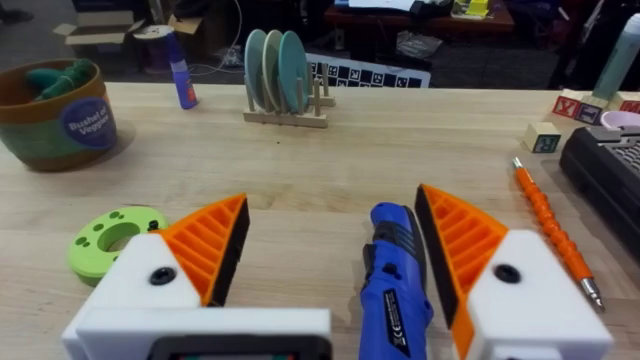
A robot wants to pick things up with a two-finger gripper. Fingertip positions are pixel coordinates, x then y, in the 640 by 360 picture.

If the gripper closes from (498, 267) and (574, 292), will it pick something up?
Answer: No

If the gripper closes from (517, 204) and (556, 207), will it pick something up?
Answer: Yes

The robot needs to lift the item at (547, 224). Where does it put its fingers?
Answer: [[525, 216], [559, 217]]

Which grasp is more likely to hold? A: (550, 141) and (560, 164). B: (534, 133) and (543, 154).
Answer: B

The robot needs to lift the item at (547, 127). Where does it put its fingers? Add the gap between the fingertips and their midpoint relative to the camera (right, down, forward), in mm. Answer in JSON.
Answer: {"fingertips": [[515, 135], [565, 149]], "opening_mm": 62, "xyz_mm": [290, -44, 493]}

